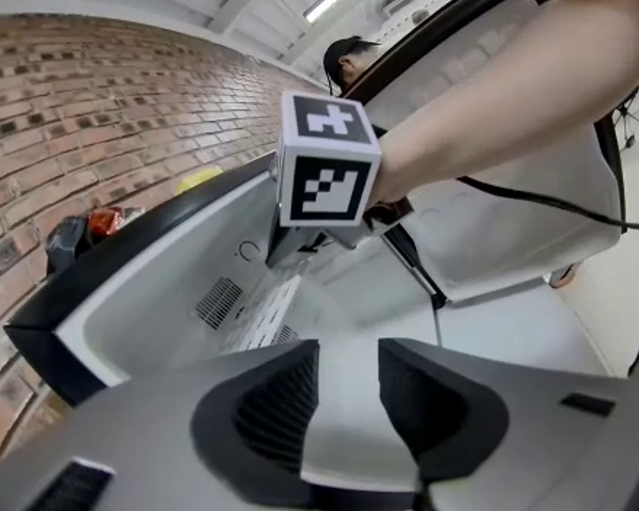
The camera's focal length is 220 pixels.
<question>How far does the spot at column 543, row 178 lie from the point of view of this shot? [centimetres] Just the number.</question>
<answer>21.2</answer>
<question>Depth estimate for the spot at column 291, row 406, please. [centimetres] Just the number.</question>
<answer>9.0</answer>
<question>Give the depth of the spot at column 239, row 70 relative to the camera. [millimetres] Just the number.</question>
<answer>1207</answer>
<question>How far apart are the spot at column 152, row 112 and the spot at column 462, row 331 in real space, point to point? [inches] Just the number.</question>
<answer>42.3</answer>
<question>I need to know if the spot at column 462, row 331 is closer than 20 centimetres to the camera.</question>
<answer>no</answer>
